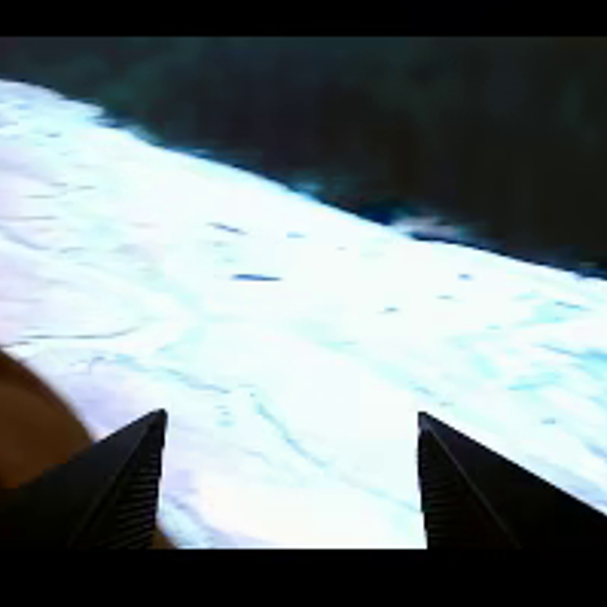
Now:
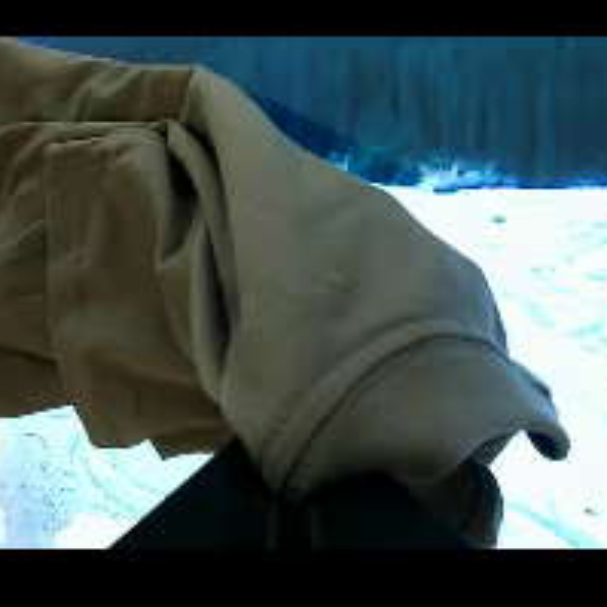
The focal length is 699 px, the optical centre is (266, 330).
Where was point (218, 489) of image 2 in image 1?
on the gripper
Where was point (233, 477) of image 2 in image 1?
on the gripper
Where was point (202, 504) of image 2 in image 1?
on the gripper
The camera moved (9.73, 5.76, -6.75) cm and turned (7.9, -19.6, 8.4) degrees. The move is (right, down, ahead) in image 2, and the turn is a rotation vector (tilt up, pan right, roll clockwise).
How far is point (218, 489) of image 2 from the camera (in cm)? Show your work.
Same point in image 1: it moves with the camera, so can't triangulate
Depth ~ 11.8 cm
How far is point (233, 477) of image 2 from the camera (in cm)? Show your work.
Same point in image 1: it moves with the camera, so can't triangulate
Depth ~ 12.3 cm
